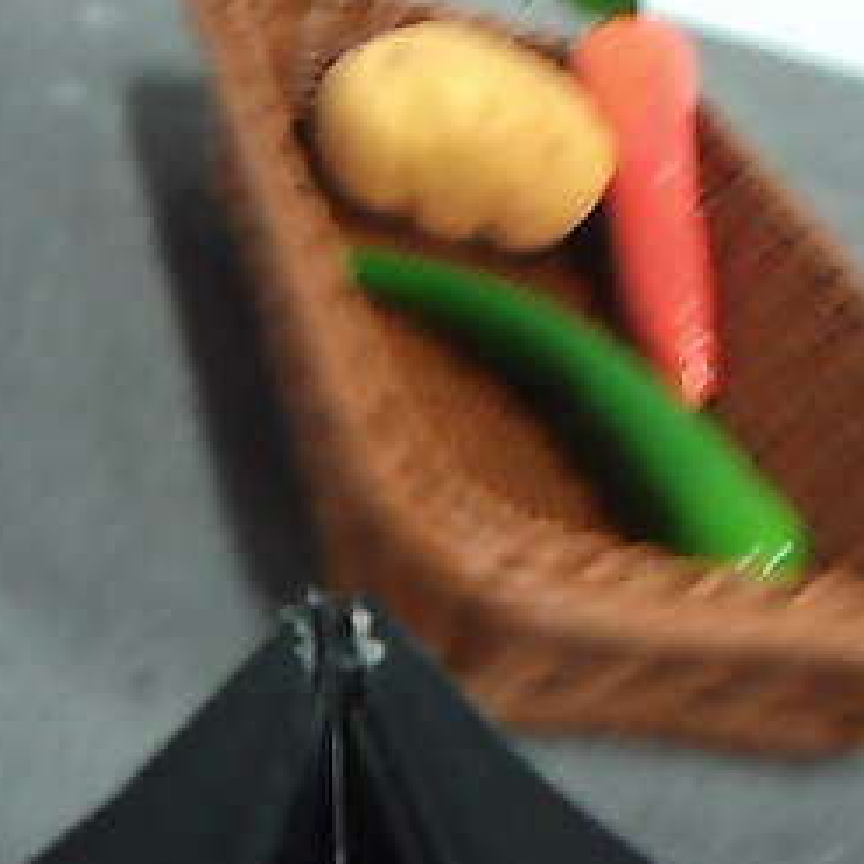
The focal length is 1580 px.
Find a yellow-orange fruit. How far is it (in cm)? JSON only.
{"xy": [466, 134], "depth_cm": 45.4}
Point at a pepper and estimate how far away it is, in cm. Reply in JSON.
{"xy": [585, 411], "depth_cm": 40.0}
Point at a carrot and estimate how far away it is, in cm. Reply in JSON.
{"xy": [655, 197], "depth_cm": 48.0}
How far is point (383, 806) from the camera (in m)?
0.097
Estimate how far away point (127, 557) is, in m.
0.334
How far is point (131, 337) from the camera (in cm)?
40.3
